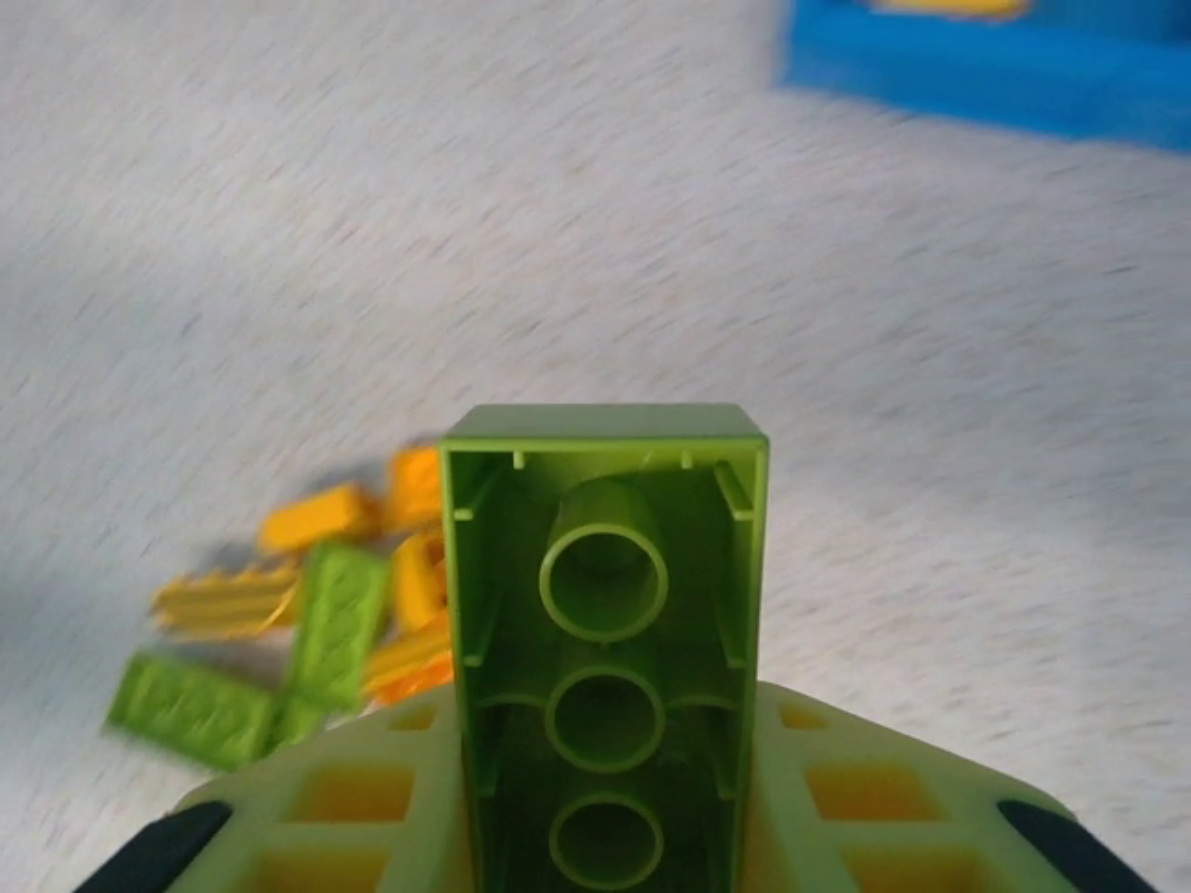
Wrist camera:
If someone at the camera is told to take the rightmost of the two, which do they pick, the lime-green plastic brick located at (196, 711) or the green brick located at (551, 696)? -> the green brick
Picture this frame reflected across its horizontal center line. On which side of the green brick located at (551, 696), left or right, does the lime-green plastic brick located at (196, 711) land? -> left
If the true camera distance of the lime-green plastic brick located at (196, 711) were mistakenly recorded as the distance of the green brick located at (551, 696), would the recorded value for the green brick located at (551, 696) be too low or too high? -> too high
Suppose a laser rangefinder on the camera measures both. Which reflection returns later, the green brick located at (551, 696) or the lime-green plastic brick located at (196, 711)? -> the lime-green plastic brick
